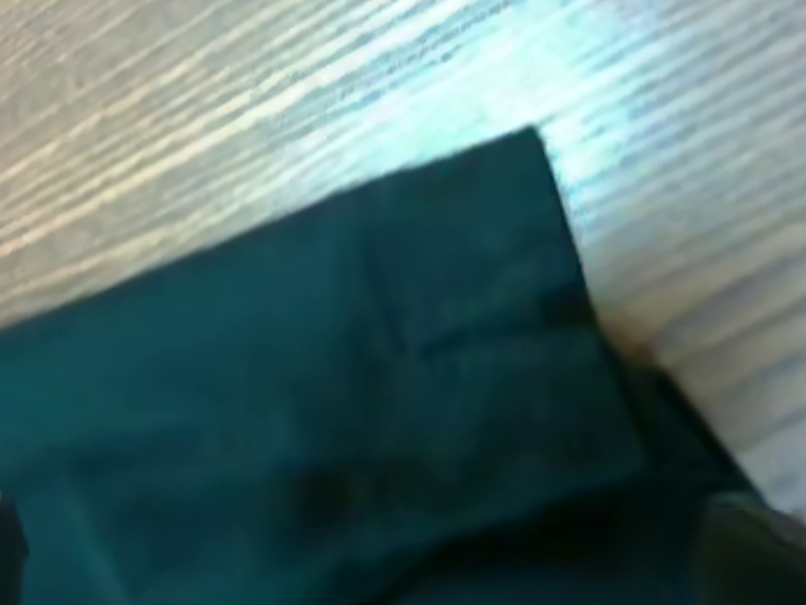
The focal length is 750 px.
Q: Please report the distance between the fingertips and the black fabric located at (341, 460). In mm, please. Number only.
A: 109
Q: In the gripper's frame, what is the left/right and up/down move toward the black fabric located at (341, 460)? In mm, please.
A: left: 5, down: 63
